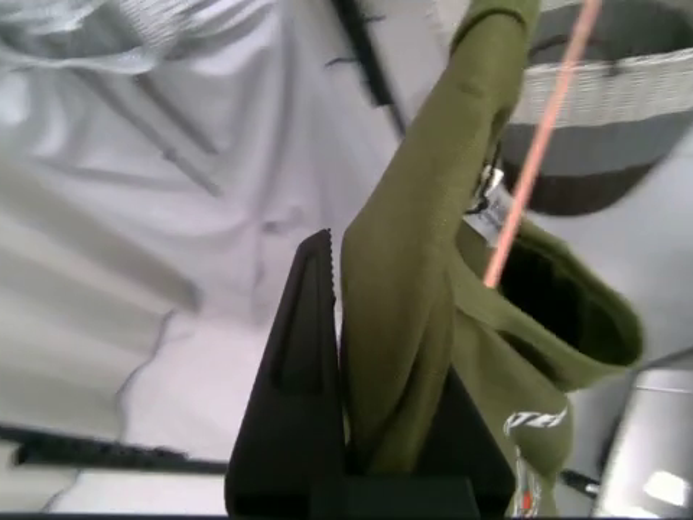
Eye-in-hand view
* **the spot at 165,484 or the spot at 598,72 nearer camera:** The spot at 598,72
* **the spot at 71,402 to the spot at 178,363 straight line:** 0.3 meters
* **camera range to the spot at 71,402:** 1.2 meters
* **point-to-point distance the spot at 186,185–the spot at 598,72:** 0.6 meters
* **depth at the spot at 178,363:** 1.4 meters
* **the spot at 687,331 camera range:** 1.0 meters
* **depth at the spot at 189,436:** 1.3 meters
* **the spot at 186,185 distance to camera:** 0.6 meters
